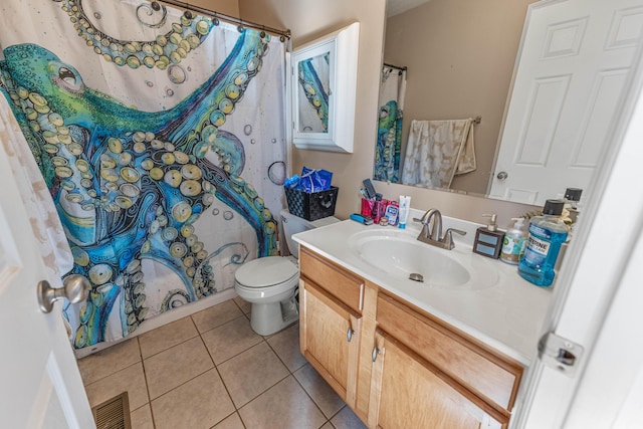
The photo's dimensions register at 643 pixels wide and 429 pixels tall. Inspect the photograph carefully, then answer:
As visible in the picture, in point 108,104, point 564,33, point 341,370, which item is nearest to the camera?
point 564,33

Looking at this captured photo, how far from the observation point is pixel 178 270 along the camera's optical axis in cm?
173

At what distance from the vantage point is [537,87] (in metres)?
0.86

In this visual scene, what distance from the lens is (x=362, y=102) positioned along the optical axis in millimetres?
1366

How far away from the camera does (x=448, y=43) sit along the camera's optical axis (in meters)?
1.02

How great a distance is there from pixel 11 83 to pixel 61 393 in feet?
4.40

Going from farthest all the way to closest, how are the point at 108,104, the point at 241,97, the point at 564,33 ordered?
1. the point at 241,97
2. the point at 108,104
3. the point at 564,33

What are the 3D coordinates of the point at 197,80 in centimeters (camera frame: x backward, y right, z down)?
(-154, -73, -79)

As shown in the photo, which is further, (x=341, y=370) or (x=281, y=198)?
(x=281, y=198)

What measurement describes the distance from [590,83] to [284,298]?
1567 millimetres

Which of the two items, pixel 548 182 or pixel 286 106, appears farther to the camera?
pixel 286 106

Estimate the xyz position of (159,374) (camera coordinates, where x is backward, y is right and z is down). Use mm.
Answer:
(-1421, -883, 870)

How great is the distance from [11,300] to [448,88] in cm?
133

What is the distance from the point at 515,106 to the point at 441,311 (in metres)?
0.75

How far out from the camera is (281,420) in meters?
1.19

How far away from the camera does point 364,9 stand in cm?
126

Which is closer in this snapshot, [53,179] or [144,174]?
[53,179]

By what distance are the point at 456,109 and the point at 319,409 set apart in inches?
57.8

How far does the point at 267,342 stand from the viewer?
64.4 inches

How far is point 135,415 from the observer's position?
1.21m

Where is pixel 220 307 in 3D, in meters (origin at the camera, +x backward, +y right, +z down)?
(-1.96, -0.76, 0.70)

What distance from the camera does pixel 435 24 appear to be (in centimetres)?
106

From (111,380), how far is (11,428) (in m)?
1.39
